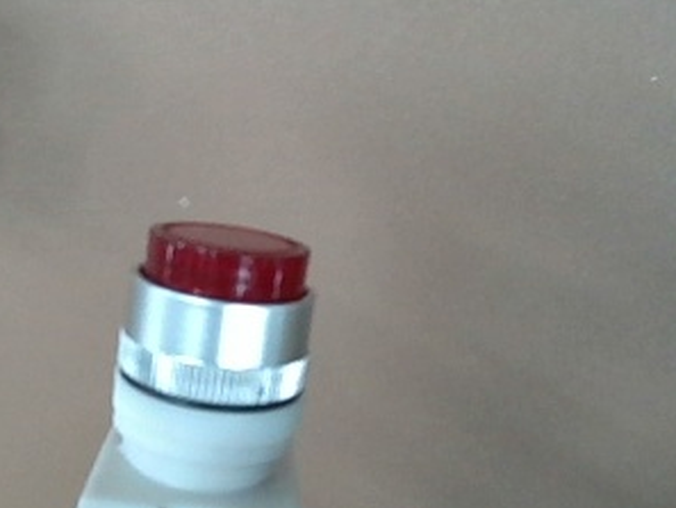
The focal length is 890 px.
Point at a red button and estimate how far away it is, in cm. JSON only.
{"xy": [221, 263], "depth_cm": 11.7}
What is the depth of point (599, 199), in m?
0.255
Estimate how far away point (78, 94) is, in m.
0.276
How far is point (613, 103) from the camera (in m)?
0.246
